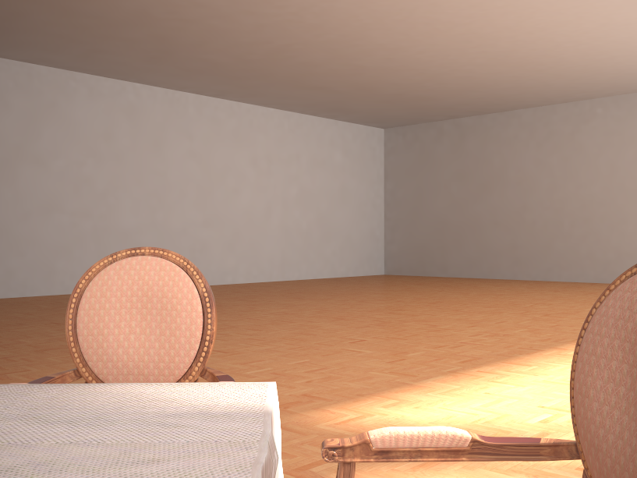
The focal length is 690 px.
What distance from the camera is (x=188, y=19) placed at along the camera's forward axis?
9578 millimetres

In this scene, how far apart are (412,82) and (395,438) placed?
1287 centimetres

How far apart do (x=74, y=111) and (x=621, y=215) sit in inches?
440

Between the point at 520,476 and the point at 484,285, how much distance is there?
11835 mm

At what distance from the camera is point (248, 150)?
15.5 m

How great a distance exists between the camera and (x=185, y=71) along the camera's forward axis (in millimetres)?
12500

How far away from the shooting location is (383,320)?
8189 mm

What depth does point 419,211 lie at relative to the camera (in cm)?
1825

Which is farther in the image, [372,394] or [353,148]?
[353,148]

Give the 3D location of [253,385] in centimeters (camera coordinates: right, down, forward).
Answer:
(-12, 27, 127)

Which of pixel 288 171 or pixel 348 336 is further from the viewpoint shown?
pixel 288 171

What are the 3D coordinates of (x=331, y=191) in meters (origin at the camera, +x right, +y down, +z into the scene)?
(0.33, -1.20, 17.49)

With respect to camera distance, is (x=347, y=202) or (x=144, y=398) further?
(x=347, y=202)

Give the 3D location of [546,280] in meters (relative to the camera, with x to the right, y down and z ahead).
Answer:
(5.21, 0.95, 15.87)

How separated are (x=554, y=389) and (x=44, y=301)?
28.7 ft

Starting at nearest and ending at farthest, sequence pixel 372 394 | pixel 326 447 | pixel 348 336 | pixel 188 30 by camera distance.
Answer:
1. pixel 326 447
2. pixel 372 394
3. pixel 348 336
4. pixel 188 30

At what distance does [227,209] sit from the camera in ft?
49.3

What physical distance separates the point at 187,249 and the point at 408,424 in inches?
441

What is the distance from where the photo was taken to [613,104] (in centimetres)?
1487

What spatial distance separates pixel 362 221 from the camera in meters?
18.4

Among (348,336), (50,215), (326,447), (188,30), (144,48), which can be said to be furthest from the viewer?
(50,215)

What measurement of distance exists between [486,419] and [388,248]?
50.4 feet

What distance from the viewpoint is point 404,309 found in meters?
9.49
